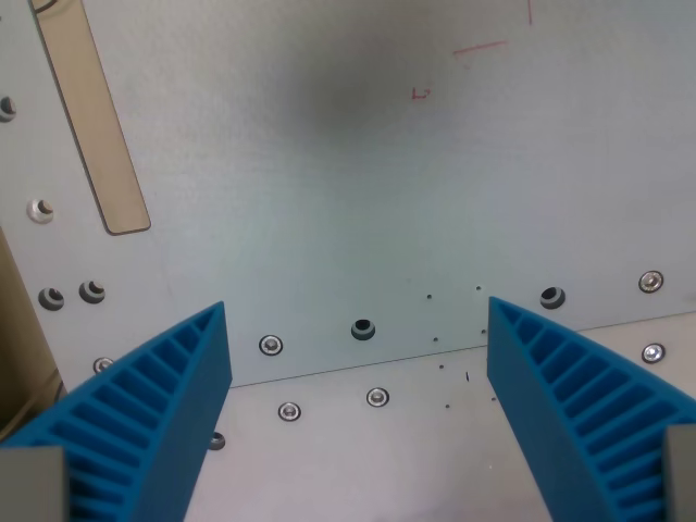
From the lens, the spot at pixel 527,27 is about 420mm away.
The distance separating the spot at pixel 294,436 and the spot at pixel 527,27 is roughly 365mm.
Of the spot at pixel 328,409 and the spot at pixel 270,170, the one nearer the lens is the spot at pixel 270,170.
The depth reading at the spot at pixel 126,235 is 475mm.
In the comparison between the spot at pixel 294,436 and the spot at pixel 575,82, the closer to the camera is the spot at pixel 575,82.
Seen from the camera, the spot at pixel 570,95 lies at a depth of 439mm.
